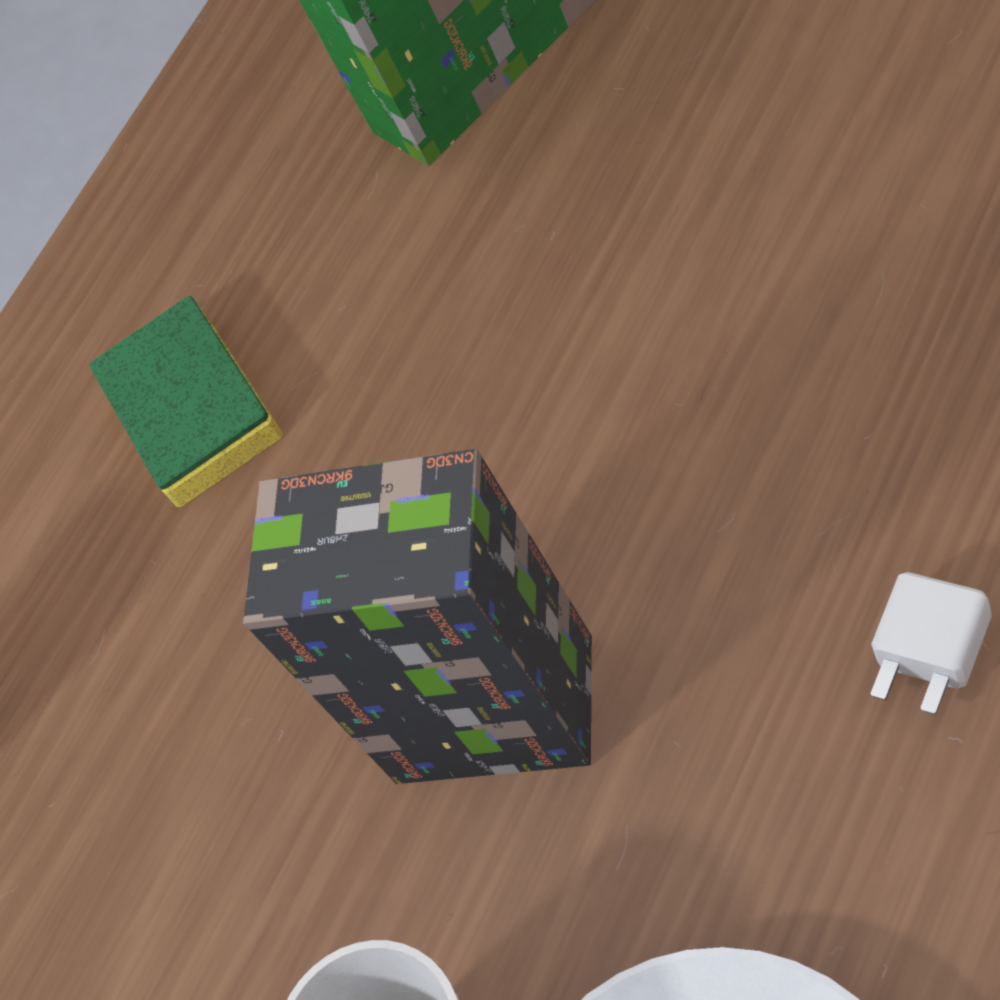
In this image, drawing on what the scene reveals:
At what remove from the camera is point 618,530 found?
2.884 ft

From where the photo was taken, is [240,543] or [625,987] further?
[240,543]

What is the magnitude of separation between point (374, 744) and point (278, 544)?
0.127m

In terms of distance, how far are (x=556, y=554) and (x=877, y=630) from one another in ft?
0.551

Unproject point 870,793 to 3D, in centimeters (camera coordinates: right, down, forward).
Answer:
(15.6, 12.3, 77.4)

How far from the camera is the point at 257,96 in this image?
3.662 ft

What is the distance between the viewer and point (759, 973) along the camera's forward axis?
0.729 metres

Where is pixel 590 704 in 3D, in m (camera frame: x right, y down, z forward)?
(0.041, 0.093, 0.834)

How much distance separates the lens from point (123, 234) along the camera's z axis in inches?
42.98

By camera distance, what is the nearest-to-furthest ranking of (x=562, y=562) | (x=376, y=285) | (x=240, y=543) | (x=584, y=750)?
(x=584, y=750) → (x=562, y=562) → (x=240, y=543) → (x=376, y=285)

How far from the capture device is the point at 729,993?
2.408 ft

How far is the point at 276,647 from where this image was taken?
2.389 feet

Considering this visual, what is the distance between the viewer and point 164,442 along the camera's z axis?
964mm

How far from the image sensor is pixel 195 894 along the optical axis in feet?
2.793

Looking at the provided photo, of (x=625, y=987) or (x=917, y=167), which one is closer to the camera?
(x=625, y=987)

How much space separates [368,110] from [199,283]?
138 millimetres

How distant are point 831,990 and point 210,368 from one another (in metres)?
0.468
